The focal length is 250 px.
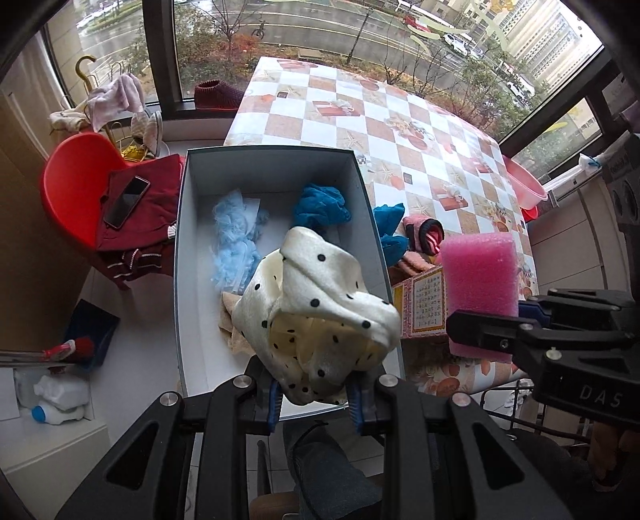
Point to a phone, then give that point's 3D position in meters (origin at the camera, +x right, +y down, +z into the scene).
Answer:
(126, 202), at (-0.512, -0.193, 0.509)

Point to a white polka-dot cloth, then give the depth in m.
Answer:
(316,312), 0.067 m

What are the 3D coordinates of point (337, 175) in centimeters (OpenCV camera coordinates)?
(3.3, -13.5, 32.3)

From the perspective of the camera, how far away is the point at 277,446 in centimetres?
70.8

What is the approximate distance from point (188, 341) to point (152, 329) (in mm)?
701

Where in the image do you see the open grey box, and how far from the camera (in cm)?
[276,160], 27.8 cm

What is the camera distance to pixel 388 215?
31.0 centimetres

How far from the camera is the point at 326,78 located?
456 millimetres

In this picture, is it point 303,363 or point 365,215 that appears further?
point 365,215

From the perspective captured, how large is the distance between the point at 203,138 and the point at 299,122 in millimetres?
827

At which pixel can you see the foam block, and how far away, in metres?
(480, 288), 0.105 metres

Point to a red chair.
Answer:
[76,192]

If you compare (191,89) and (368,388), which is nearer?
(368,388)

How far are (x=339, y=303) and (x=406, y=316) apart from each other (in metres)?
0.243

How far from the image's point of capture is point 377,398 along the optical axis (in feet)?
0.244

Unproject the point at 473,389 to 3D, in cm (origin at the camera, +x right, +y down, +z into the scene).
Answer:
(28.1, 20.5, 33.2)

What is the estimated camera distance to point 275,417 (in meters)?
0.072

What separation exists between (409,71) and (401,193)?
1876 millimetres

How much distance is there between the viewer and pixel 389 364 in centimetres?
23.6

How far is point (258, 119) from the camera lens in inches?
14.94

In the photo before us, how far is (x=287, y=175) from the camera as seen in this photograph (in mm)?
309

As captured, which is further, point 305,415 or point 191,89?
point 191,89
